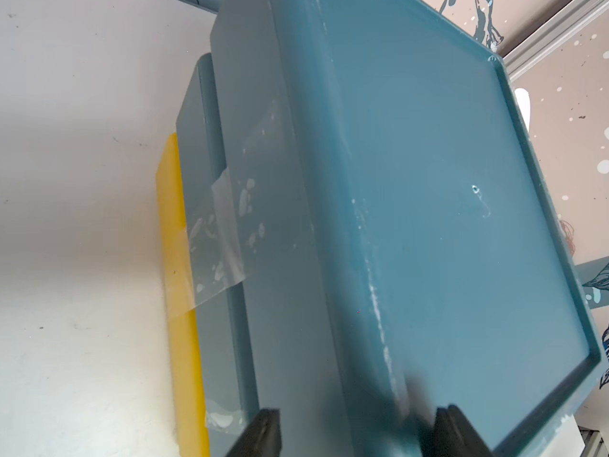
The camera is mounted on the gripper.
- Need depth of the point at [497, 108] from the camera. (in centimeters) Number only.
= 21.0
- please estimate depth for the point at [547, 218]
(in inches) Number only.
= 7.8
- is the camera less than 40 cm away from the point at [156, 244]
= Yes.
